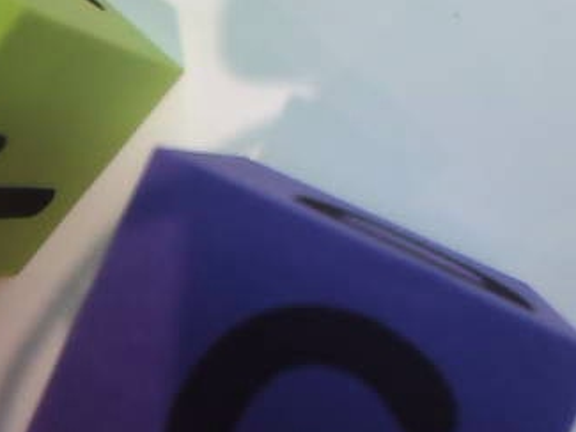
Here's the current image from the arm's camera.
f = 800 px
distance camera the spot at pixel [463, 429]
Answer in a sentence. The distance between the lens and the spot at pixel [463, 429] is 8.0 cm.
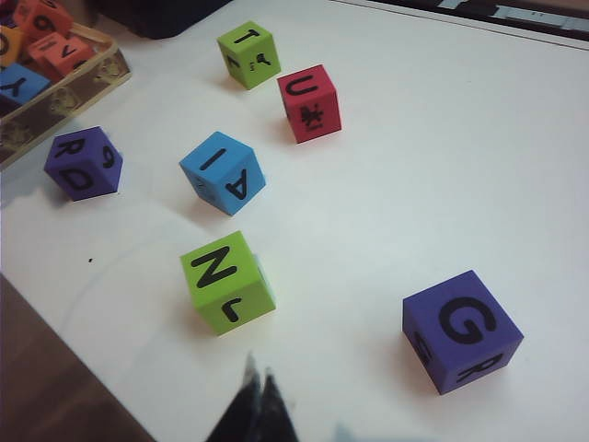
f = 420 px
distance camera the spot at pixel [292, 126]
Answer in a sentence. The distance between the lens and the spot at pixel [292, 126] is 44.4 cm.
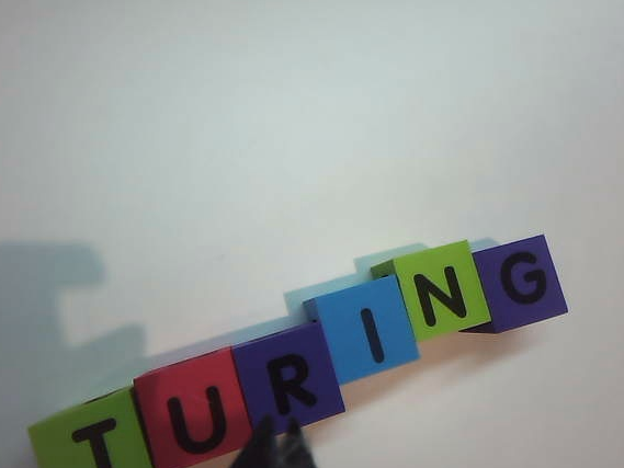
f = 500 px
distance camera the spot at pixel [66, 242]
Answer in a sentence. The distance between the lens and the spot at pixel [66, 242] is 31.4 cm.
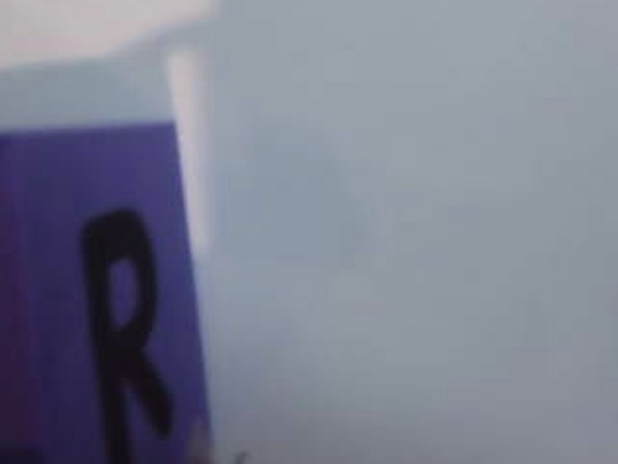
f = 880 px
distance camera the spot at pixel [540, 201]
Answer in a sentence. The distance between the lens and the spot at pixel [540, 201] is 12.5 cm.
